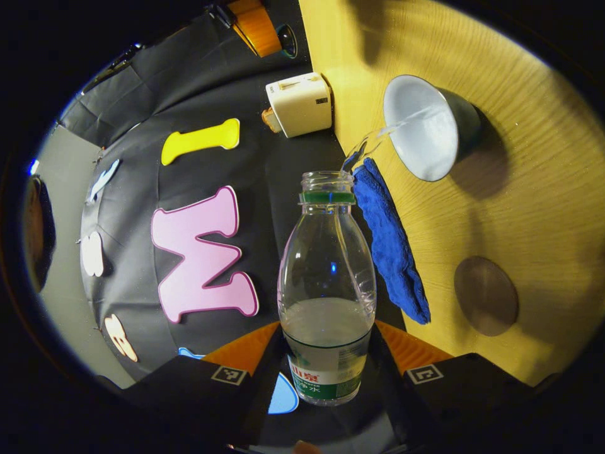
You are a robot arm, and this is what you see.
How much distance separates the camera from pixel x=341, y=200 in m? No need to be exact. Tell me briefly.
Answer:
Close to 0.10 m.
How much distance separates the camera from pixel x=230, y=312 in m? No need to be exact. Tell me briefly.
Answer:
Close to 0.41 m.
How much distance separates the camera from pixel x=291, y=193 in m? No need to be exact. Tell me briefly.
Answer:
Close to 0.47 m.
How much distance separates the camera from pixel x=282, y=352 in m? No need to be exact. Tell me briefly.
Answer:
Close to 0.11 m.
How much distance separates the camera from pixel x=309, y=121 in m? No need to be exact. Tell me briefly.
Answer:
Close to 0.47 m.
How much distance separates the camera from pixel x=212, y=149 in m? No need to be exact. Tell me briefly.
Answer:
Close to 0.52 m.
